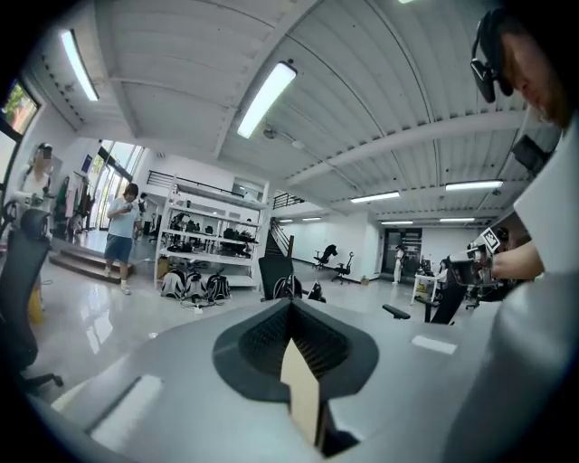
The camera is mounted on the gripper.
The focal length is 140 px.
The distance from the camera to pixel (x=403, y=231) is 482 centimeters.
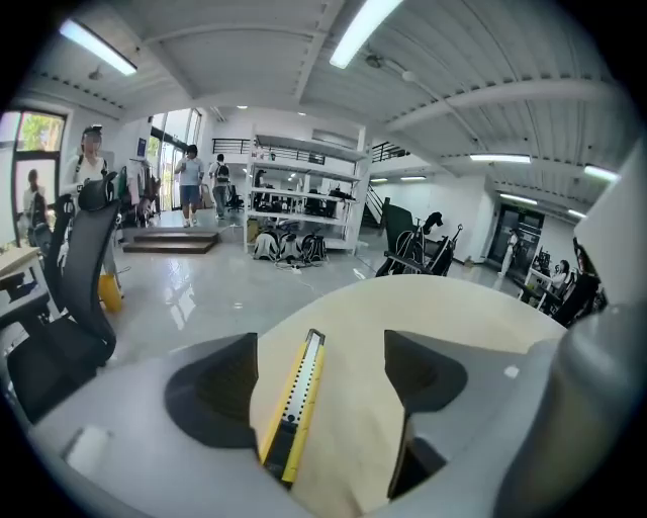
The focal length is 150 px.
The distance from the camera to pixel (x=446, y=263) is 84 centimeters.
